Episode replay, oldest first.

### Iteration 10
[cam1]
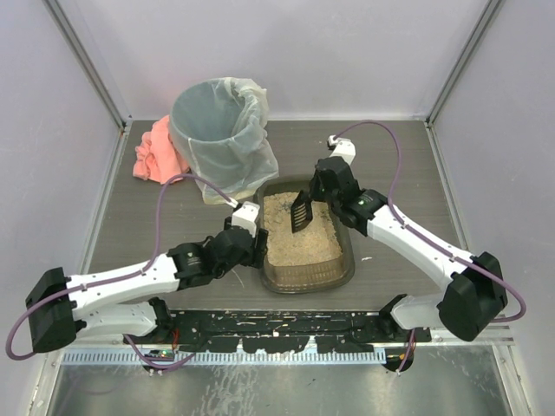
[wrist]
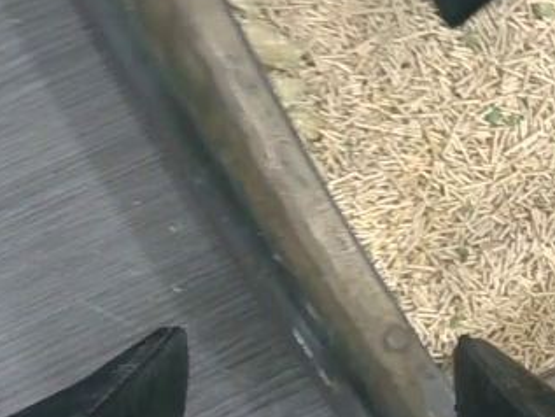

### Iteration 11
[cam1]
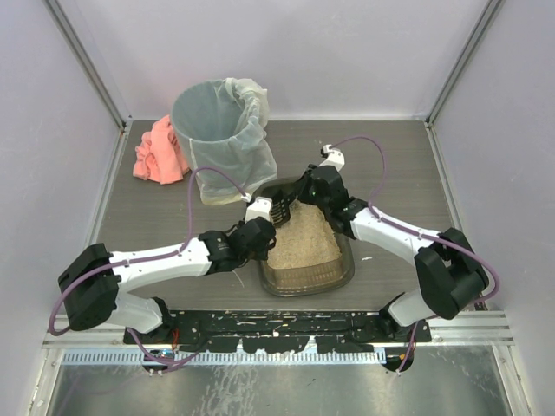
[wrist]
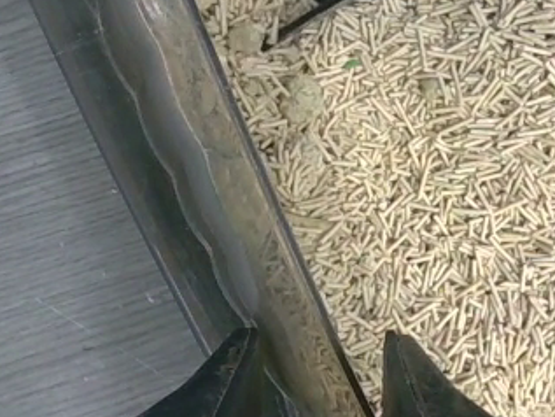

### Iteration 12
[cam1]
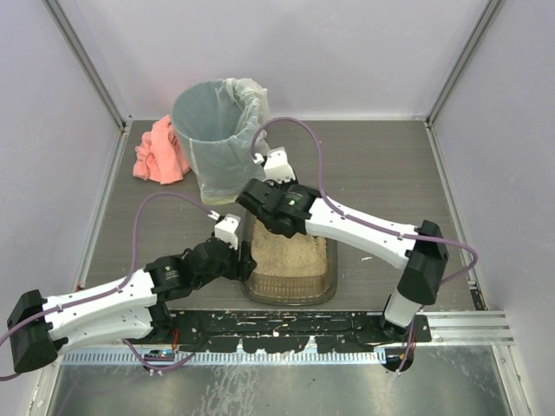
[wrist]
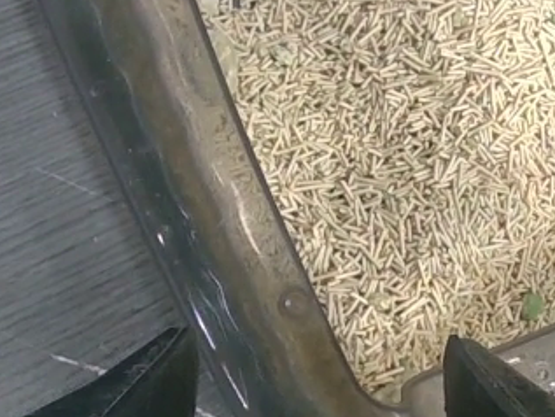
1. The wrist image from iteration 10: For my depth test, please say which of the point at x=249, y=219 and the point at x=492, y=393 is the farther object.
the point at x=249, y=219
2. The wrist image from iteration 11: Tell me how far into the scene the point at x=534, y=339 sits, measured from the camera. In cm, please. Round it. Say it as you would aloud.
twenty centimetres
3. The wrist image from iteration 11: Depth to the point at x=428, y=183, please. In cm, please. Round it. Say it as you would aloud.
twenty centimetres
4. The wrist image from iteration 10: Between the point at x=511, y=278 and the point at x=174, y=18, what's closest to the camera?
the point at x=174, y=18
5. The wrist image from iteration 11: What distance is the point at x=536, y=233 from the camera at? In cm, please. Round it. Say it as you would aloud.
twenty centimetres
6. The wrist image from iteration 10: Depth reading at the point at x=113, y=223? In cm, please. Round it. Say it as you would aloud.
twenty-six centimetres
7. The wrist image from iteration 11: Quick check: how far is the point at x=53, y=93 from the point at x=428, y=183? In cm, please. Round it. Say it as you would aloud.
twelve centimetres
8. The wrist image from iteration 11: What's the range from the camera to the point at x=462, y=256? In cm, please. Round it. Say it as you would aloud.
twenty centimetres
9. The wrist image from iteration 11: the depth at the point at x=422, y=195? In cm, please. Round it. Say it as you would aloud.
twenty centimetres
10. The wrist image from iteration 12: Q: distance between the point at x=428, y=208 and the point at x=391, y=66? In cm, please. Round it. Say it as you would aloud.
five centimetres
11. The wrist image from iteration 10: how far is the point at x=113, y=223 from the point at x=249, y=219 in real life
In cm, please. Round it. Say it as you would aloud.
eight centimetres
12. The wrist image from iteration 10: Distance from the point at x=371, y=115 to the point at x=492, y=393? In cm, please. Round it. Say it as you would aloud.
sixteen centimetres
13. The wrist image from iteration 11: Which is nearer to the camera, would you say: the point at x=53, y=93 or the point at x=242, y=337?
the point at x=242, y=337
